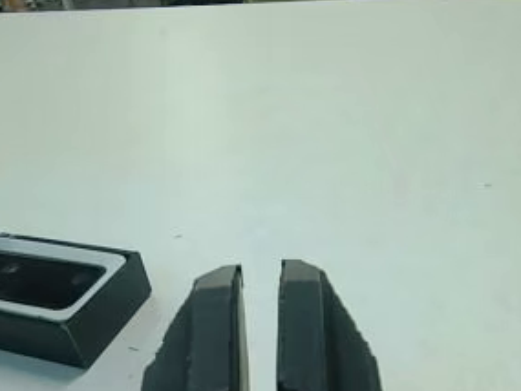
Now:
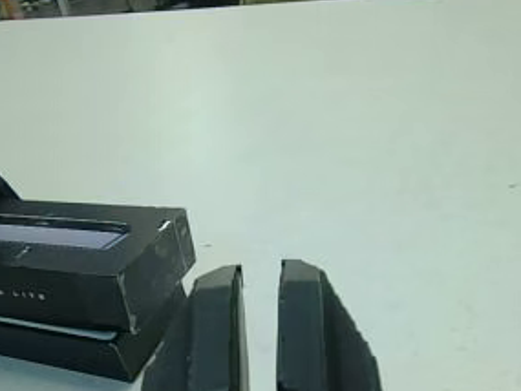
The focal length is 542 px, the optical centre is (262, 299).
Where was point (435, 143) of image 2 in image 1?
[416, 141]
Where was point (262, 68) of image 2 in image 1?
[250, 64]
